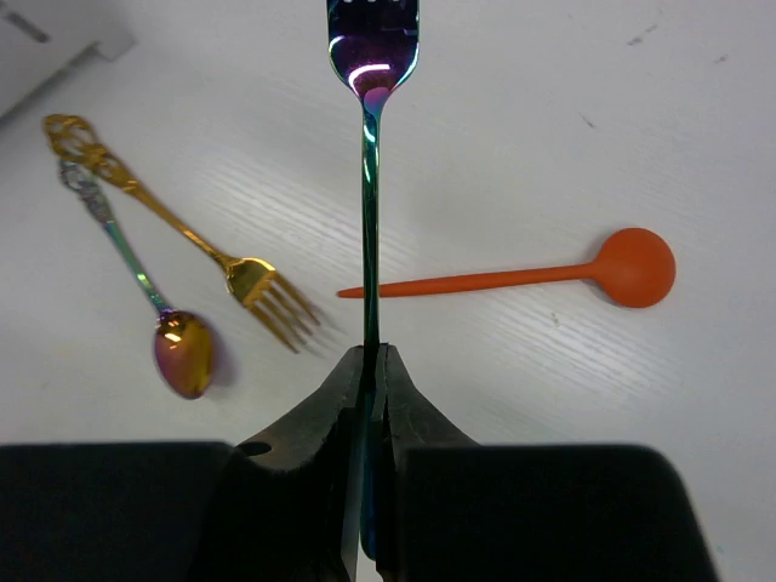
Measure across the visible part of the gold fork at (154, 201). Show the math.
Real span ≈ 19.4 cm
Endpoints: (51, 115), (311, 332)
Apparent span = √((311 − 51)² + (332 − 115)²) = 339 px
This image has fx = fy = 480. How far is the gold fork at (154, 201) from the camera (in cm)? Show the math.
Depth = focal length × real span ÷ apparent span = 480 × 19.4 ÷ 339 = 27.5 cm
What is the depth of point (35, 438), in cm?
26.9
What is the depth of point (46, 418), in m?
0.269
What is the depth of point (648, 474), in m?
0.032
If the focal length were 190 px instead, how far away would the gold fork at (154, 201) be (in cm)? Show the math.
Depth = focal length × real span ÷ apparent span = 190 × 19.4 ÷ 339 = 10.9 cm
